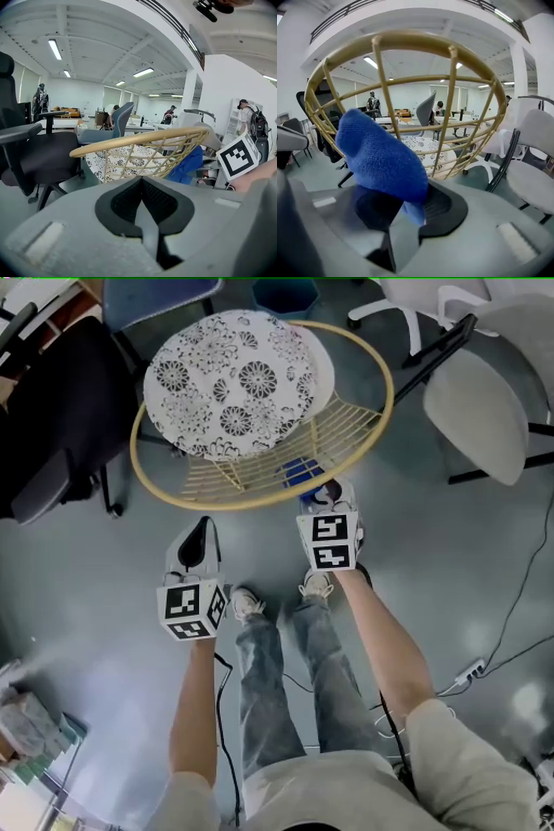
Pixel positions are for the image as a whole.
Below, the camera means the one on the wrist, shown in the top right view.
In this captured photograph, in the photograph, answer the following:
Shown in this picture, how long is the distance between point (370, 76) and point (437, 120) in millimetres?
5156

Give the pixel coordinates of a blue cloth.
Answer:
(380, 157)

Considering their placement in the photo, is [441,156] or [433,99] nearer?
[441,156]

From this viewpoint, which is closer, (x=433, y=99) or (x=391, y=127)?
(x=433, y=99)

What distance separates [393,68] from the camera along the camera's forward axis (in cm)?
312.7

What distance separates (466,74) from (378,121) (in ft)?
17.247

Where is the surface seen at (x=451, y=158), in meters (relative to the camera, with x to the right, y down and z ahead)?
(0.142, 0.081, 0.309)

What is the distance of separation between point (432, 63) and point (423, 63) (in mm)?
408

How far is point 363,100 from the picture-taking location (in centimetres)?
439.6

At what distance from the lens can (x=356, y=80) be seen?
10.347 feet

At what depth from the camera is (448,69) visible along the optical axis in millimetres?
3183

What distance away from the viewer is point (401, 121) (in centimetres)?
311.7

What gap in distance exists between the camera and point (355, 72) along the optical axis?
108.94 inches

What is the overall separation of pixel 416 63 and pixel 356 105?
12.524 feet

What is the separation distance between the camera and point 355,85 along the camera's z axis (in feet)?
11.024

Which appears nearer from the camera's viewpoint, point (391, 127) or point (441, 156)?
point (441, 156)

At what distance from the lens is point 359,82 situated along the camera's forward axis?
3.426 metres

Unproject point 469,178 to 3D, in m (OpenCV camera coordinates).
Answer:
(0.555, 0.417, 0.711)
